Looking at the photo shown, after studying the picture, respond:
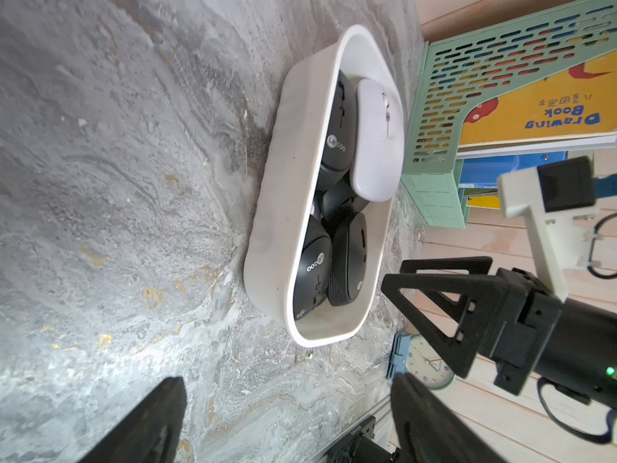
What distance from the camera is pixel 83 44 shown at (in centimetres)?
12.2

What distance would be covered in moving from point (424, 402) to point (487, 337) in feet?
0.43

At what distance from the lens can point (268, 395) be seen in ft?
0.89

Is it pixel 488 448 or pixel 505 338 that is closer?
pixel 488 448

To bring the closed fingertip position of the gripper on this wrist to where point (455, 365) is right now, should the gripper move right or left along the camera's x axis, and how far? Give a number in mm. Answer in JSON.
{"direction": "right", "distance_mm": 108}

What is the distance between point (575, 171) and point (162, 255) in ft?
0.87

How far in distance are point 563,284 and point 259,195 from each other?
21.8cm

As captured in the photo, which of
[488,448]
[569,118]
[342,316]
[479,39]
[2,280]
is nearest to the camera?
[488,448]

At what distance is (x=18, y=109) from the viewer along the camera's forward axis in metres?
0.11

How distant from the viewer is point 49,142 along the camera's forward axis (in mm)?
115

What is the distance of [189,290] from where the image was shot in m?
0.18

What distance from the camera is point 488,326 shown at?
177mm

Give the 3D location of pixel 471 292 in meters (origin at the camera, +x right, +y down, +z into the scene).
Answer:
(0.109, 0.039, 0.185)

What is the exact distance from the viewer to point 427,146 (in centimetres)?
48.1

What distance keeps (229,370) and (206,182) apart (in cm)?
15.4

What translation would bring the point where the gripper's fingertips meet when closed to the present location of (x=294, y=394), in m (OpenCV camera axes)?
(-0.011, 0.133, 0.217)

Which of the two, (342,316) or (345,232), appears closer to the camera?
(345,232)

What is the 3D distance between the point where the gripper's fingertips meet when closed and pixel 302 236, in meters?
0.09

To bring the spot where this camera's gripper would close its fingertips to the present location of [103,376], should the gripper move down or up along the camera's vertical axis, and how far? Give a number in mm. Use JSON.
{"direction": "down", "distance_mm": 29}

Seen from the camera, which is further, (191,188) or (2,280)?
(191,188)

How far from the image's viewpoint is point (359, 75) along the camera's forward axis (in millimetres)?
242

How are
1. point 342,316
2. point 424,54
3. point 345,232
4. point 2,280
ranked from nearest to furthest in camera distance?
point 2,280 → point 345,232 → point 342,316 → point 424,54

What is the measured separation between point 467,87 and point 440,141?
0.310 feet

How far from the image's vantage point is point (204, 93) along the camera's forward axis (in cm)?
17.5

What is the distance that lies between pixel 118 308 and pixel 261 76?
0.19 m

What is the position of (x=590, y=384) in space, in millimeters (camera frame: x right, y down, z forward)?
(168, 86, 168)

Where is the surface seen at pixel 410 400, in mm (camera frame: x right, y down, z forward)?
(31, 49, 82)
